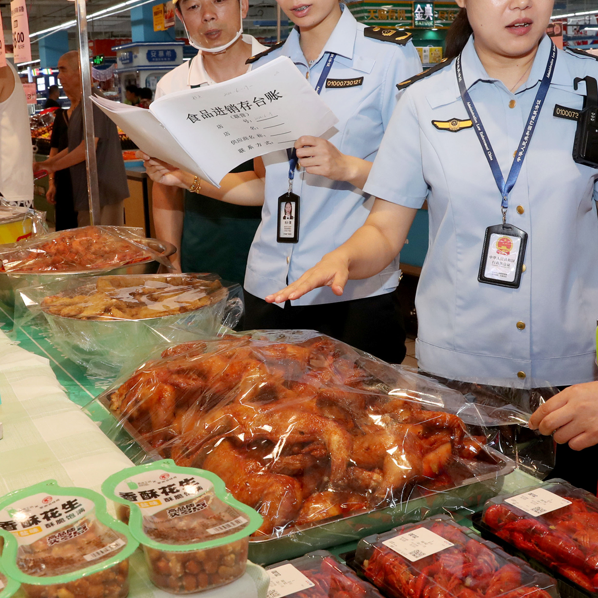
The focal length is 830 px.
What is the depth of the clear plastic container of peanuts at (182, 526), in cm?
92.3
